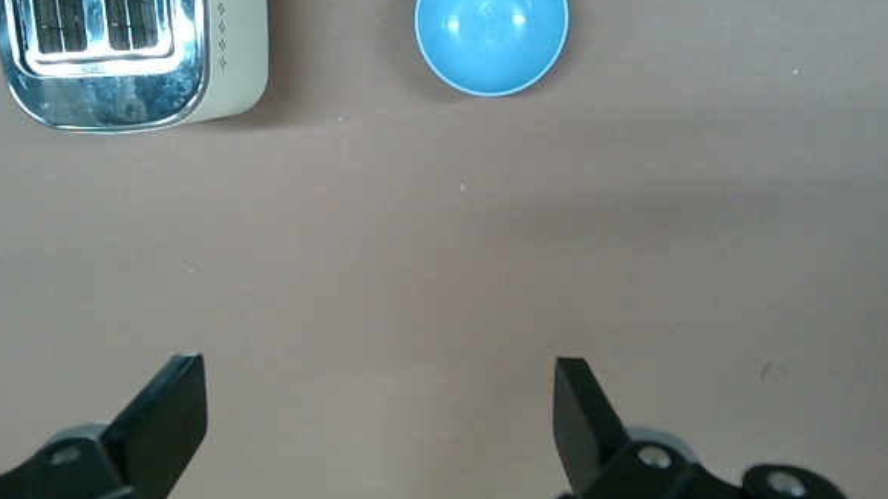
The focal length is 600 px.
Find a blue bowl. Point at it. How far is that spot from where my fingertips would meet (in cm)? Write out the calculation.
Where the fingertips would meet: pixel (379, 393), depth ≈ 16.4 cm
Blue bowl: pixel (492, 8), depth ≈ 56.1 cm
Forward = object depth - fingertip depth = 56.1 - 16.4 = 39.7 cm
Right of the fingertips ≈ 8.2 cm
Down from the fingertips ≈ -21.4 cm
Total distance = √(forward² + right² + down²) = √(39.7² + 8.2² + (-21.4)²) = 45.8 cm
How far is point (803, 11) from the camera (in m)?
0.56
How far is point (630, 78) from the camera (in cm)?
57.9
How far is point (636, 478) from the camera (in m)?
0.10
